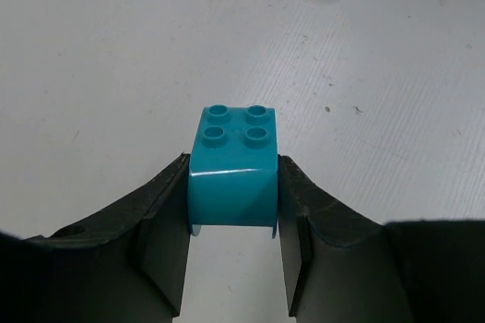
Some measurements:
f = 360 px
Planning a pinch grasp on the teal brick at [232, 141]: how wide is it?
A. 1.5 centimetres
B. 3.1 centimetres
B
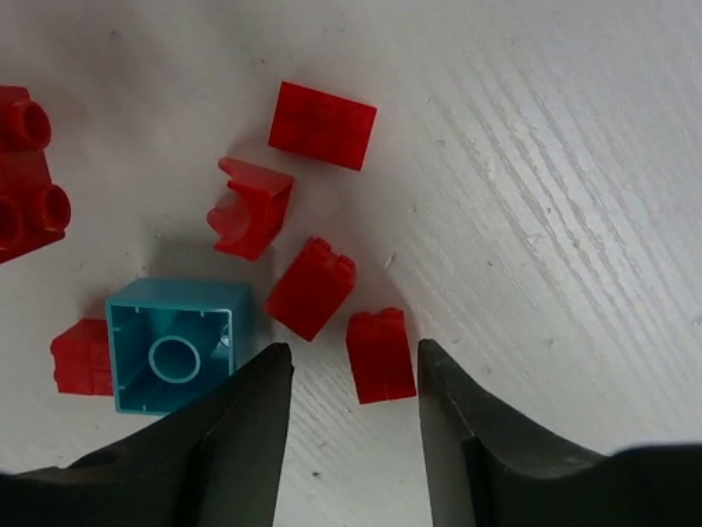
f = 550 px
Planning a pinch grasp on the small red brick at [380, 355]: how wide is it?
1.6 centimetres
